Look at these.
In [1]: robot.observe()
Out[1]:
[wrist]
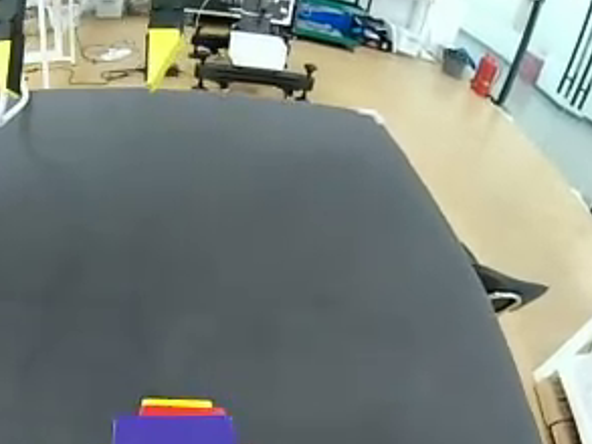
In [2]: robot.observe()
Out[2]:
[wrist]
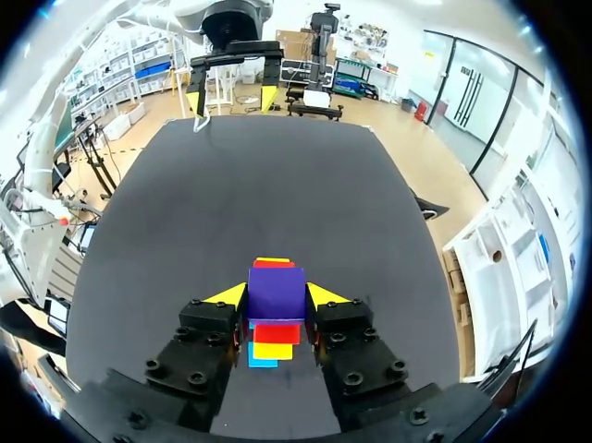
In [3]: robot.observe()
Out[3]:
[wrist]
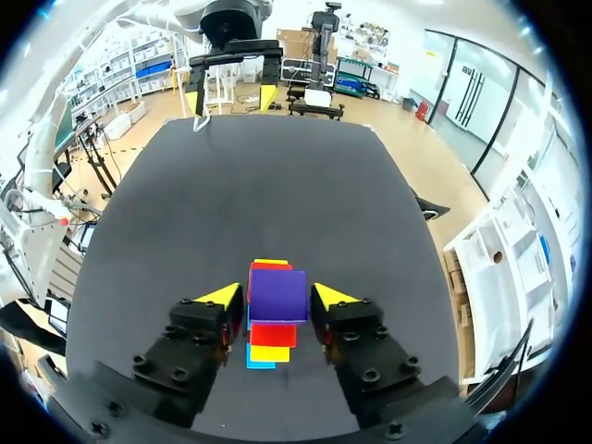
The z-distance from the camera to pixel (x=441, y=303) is 8.7 inches.
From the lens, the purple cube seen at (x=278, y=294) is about 3.6 inches away.
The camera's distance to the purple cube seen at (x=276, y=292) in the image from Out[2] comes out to 4.1 inches.
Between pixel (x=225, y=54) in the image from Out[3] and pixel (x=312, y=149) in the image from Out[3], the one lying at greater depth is pixel (x=312, y=149) in the image from Out[3].
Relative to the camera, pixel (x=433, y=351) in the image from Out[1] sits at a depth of 13.0 inches.
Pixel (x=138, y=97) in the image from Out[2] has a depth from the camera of 100.9 inches.
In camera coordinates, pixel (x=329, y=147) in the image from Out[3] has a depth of 17.3 inches.
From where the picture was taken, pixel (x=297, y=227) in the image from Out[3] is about 11.8 inches away.
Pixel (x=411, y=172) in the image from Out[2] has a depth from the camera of 67.3 inches.
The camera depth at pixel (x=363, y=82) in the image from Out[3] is 113.5 inches.
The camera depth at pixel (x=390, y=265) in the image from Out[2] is 10.5 inches.
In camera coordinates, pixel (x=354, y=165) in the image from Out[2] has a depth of 16.2 inches.
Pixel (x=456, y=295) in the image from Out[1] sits 15.3 inches from the camera.
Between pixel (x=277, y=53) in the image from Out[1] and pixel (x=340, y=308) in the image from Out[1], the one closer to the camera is pixel (x=340, y=308) in the image from Out[1].
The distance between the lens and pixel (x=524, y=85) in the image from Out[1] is 143.3 inches.
